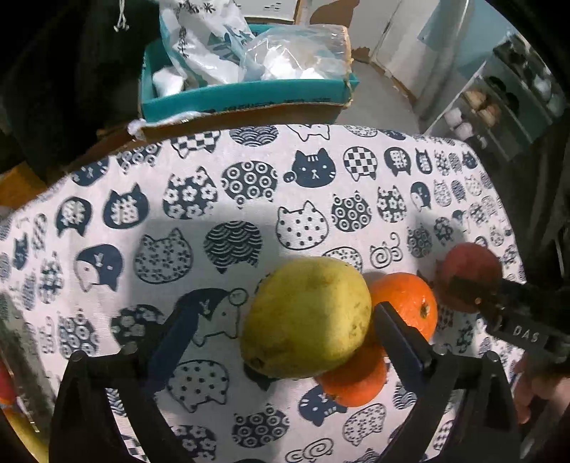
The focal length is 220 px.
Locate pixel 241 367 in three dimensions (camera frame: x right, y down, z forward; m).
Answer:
(-0.027, 0.081, 0.122)

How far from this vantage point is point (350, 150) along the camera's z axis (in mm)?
181

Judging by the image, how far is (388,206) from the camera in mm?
189

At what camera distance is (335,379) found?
108 mm

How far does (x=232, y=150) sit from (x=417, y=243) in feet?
0.63

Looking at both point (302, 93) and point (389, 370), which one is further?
point (302, 93)

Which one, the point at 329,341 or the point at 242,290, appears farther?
the point at 242,290

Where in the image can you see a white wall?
(370, 17)

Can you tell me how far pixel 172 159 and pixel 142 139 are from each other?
179 mm

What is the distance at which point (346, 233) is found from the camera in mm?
173

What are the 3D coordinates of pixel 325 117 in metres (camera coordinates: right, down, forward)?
(0.077, -0.226, 0.353)

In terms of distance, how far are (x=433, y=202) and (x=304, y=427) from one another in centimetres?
26.1

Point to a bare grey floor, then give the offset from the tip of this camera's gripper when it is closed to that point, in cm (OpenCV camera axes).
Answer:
[377,95], offset (53.9, -86.4, 83.9)

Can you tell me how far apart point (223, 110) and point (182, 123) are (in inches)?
2.33

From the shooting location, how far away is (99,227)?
0.12 meters

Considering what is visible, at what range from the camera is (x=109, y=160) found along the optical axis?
4.87 inches

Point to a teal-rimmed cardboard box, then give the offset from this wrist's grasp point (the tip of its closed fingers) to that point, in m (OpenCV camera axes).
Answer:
[246, 97], offset (-0.050, -0.229, 0.119)

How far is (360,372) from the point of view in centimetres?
10.4

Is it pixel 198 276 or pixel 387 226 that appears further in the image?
pixel 387 226

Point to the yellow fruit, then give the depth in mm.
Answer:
(306,316), 89 mm

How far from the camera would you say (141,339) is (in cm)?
10.5
